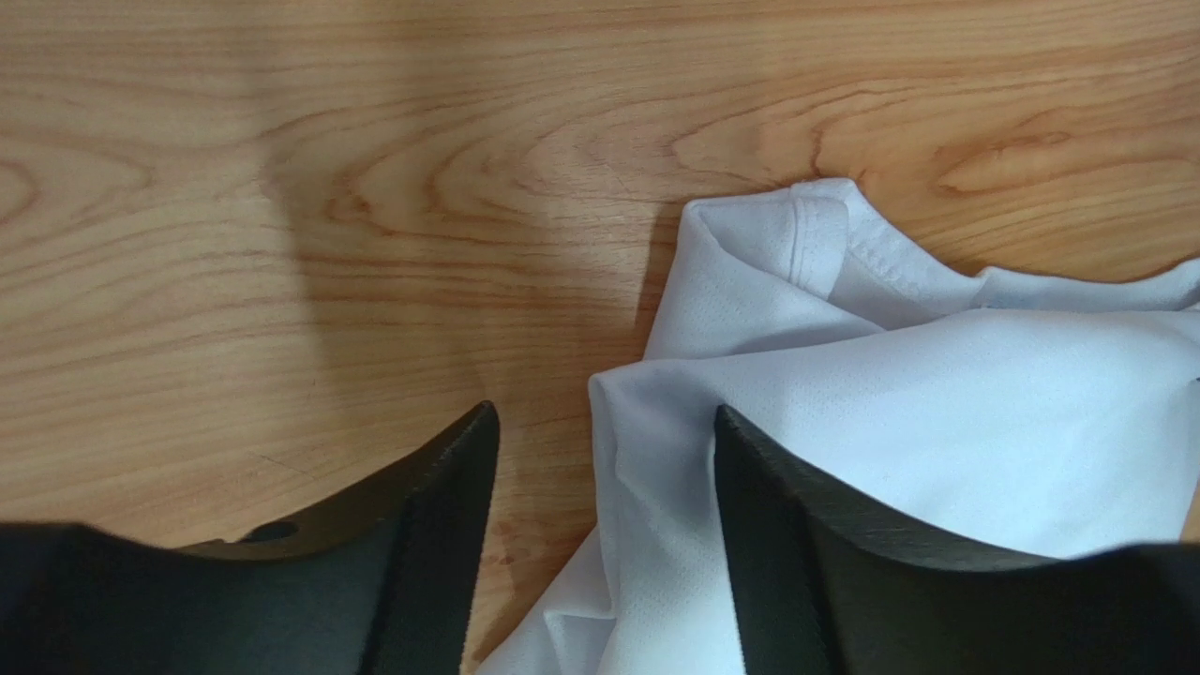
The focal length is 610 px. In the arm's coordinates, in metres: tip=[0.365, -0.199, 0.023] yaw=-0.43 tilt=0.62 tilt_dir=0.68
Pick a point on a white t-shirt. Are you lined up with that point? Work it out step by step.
White t-shirt: at (916, 422)
Spot straight below the gripper: (605, 421)
Gap right in the picture: about 0.079 m
Gap up in the picture: about -0.004 m
Picture right, in the arm's axes = (cos(yaw), sin(yaw)) = (cos(-0.43), sin(-0.43)) = (0.909, -0.417)
Picture up, in the arm's axes = (-sin(yaw), cos(yaw)) = (0.417, 0.909)
Move = gap right * picture right + gap up * picture up = 0.079 * (0.909, -0.417) + (-0.004) * (0.417, 0.909) = (0.070, -0.037) m
Goal = tip + move = (0.365, -0.199) + (0.070, -0.037) = (0.435, -0.236) m
Distance to move = sqrt(0.070^2 + (-0.037)^2) = 0.079 m
Lined up (within 0.02 m)? 0.079 >= 0.02, so no
